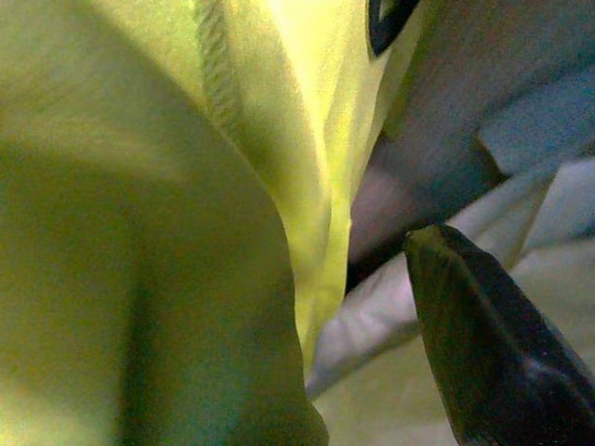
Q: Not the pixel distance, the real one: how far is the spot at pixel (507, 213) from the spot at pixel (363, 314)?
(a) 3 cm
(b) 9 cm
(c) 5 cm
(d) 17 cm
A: (d) 17 cm
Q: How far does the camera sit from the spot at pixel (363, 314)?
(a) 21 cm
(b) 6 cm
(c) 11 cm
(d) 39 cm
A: (d) 39 cm
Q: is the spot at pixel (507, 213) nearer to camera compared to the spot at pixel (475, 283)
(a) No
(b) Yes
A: (a) No
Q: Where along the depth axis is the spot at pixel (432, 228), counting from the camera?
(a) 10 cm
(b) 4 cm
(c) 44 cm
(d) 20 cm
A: (a) 10 cm
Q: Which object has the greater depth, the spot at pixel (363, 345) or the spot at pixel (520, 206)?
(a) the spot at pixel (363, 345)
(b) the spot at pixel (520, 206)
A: (a) the spot at pixel (363, 345)
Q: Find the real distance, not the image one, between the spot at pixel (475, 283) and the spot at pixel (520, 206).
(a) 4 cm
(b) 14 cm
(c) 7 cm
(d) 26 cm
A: (d) 26 cm
